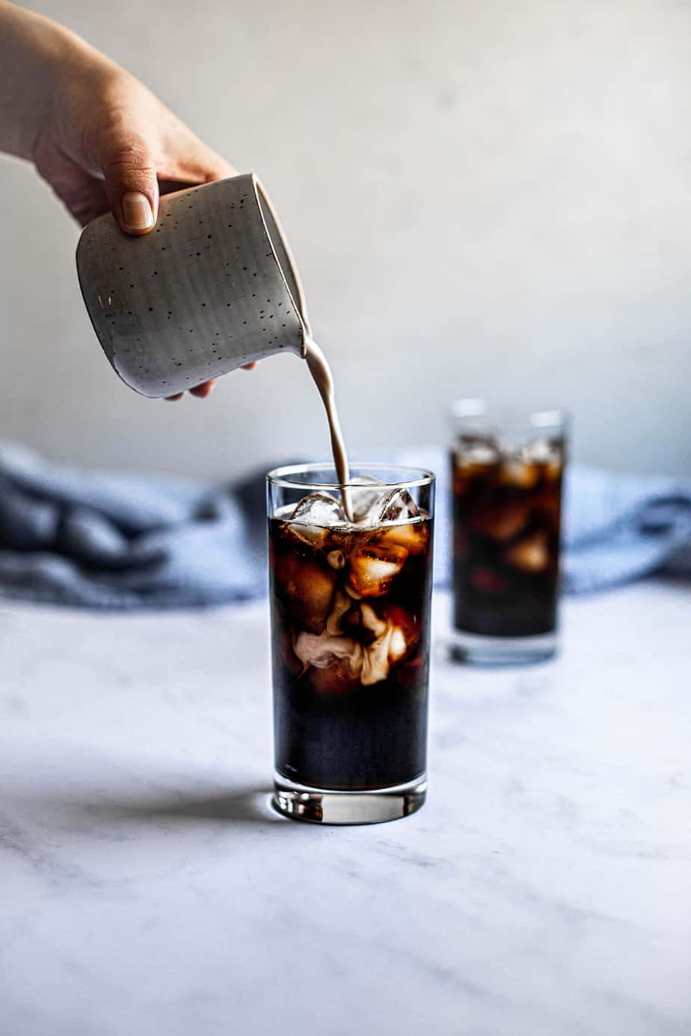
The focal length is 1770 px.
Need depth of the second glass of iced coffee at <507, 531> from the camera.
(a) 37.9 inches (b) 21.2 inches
(a) 37.9 inches
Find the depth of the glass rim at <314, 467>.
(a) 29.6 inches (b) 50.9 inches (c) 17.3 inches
(a) 29.6 inches
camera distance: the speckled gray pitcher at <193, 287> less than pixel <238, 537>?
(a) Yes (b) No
(a) Yes
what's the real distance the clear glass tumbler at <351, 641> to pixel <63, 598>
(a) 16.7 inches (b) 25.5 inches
(a) 16.7 inches
